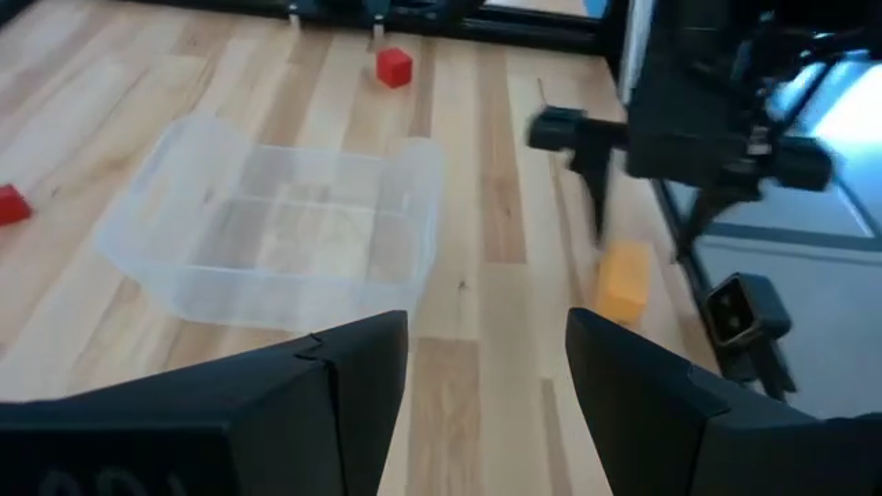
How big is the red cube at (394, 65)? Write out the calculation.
True span ≈ 4.2 cm
Endpoints: (394, 48), (394, 87)
Apparent span = 87 - 48 = 39 px
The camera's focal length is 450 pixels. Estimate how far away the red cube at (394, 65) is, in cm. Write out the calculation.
Distance from the camera = focal length · true span / apparent span = 450 · 4.2 / 39 = 48.5 cm
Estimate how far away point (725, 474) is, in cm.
5.4
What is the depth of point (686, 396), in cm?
6.3
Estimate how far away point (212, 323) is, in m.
0.312
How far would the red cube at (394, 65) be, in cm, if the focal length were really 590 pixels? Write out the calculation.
Distance from the camera = focal length · true span / apparent span = 590 · 4.2 / 39 = 63.5 cm
